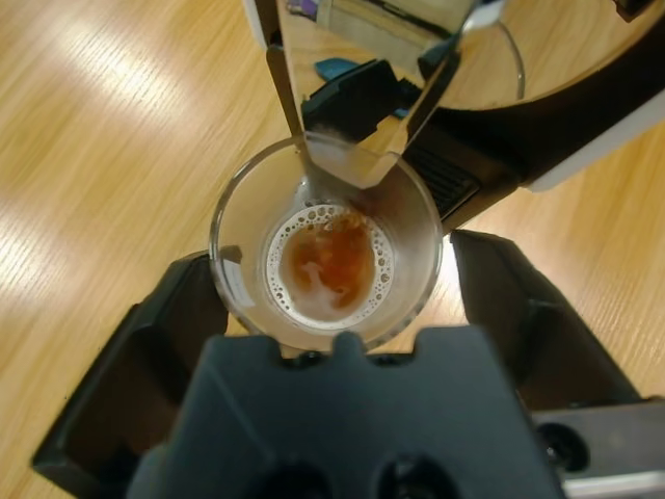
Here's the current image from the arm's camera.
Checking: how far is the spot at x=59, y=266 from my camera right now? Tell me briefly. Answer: Along the camera's viewing axis, the spot at x=59, y=266 is 19.8 cm out.
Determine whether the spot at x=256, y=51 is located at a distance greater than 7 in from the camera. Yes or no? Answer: yes
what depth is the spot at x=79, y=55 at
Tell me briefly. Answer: Seen from the camera, the spot at x=79, y=55 lies at a depth of 22.2 cm.
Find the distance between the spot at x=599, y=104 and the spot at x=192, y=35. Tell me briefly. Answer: Going straight from the spot at x=599, y=104 to the spot at x=192, y=35 covers 27.1 cm.
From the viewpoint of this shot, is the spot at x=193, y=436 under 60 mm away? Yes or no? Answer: yes
